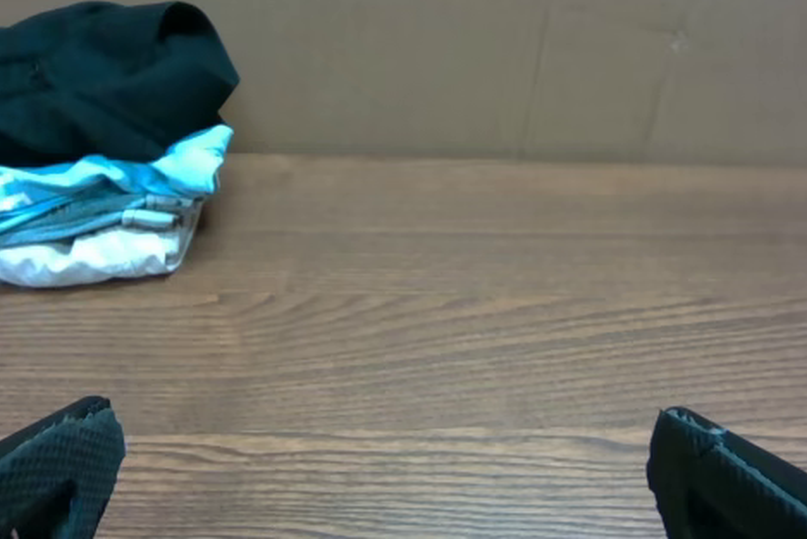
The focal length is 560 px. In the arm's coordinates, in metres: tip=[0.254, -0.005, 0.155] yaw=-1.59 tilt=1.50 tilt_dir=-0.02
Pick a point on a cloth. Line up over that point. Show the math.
Cloth: pixel (112, 254)
Going straight down, the gripper lands: below the picture
Error right in the picture ≈ -0.183 m
Error up in the picture ≈ 0.262 m
Picture right, in the arm's axes = (cos(yaw), sin(yaw)) = (cos(-1.59), sin(-1.59)) = (-0.019, -1.000)
Picture up, in the arm's axes = (-sin(yaw), cos(yaw)) = (1.000, -0.019)
Move = error right · picture right + error up · picture up = -0.183 · (-0.019, -1.000) + 0.262 · (1.000, -0.019) = (0.265, 0.178) m
Target = tip + move = (0.254, -0.005) + (0.265, 0.178) = (0.519, 0.173) m
Distance to move = √(0.265² + 0.178²) = 0.319 m
Already lined up (within 0.02 m)? 0.319 ≥ 0.02, so no
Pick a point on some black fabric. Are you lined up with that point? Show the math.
Black fabric: pixel (104, 80)
Going straight down, the gripper lands: below the picture
Error right in the picture ≈ -0.200 m
Error up in the picture ≈ 0.331 m
Picture right, in the arm's axes = (cos(yaw), sin(yaw)) = (cos(-1.59), sin(-1.59)) = (-0.019, -1.000)
Picture up, in the arm's axes = (-sin(yaw), cos(yaw)) = (1.000, -0.019)
Move = error right · picture right + error up · picture up = -0.200 · (-0.019, -1.000) + 0.331 · (1.000, -0.019) = (0.335, 0.194) m
Target = tip + move = (0.254, -0.005) + (0.335, 0.194) = (0.589, 0.189) m
Distance to move = √(0.335² + 0.194²) = 0.387 m
Lined up (within 0.02 m)? 0.387 ≥ 0.02, so no
